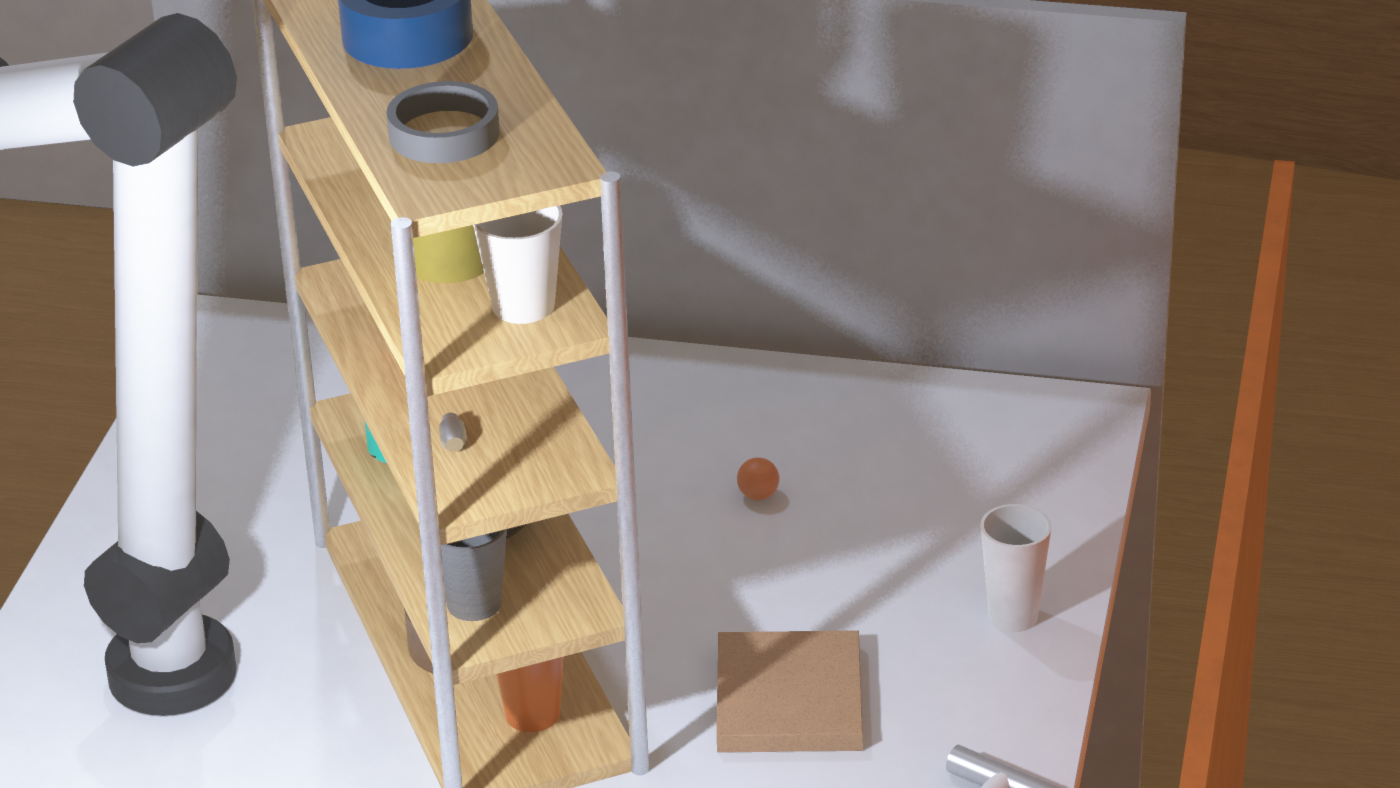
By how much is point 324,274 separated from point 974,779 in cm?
76.5

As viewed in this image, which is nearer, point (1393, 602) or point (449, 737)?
point (449, 737)

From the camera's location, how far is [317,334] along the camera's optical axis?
372.1cm

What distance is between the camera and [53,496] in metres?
5.011

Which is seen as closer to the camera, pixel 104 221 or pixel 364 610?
pixel 364 610

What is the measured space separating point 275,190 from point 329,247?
57.7cm

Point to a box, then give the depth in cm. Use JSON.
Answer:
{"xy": [789, 691], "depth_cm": 317.9}

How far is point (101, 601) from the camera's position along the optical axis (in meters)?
3.166

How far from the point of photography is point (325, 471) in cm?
351.6

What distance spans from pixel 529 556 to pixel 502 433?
156 mm

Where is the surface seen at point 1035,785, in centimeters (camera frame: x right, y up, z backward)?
(29.8, -34.7, -305.6)

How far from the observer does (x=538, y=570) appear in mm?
3096

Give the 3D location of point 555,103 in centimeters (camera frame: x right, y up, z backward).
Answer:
(-12.0, 24.1, -286.3)

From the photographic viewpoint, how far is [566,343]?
284.5 centimetres

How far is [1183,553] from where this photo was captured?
4826mm

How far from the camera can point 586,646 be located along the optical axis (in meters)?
3.025

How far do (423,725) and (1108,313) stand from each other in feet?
2.919

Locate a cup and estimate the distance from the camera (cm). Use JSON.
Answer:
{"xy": [521, 263], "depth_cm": 282.8}

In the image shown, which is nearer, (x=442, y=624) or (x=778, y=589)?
(x=442, y=624)
